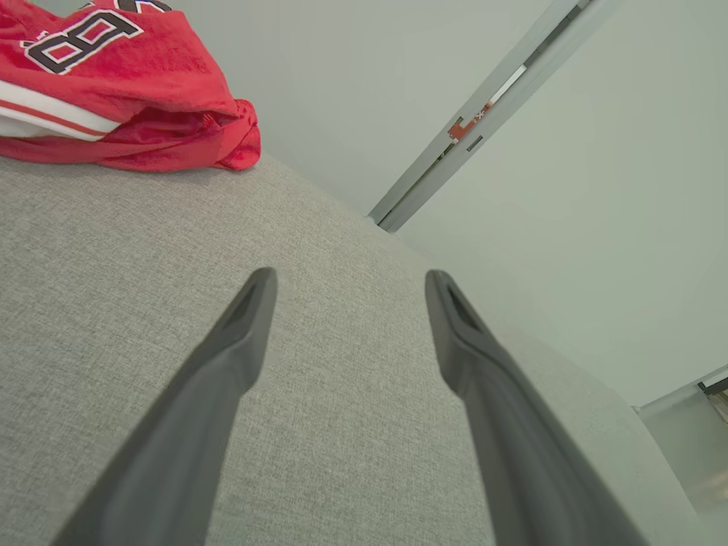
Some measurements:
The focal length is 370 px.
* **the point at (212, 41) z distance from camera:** 59.2 centimetres.
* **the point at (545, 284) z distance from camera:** 88.0 centimetres.
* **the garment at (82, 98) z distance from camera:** 19.1 centimetres.
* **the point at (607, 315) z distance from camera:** 92.6 centimetres.
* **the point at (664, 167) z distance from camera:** 70.6 centimetres.
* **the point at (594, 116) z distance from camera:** 65.7 centimetres.
